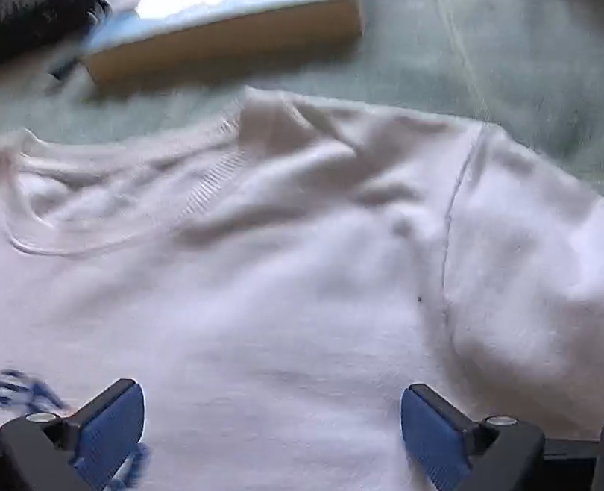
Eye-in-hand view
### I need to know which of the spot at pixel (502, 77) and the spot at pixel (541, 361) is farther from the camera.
the spot at pixel (502, 77)

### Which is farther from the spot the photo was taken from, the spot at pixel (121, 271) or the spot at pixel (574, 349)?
the spot at pixel (121, 271)

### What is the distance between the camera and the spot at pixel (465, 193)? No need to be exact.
20 centimetres

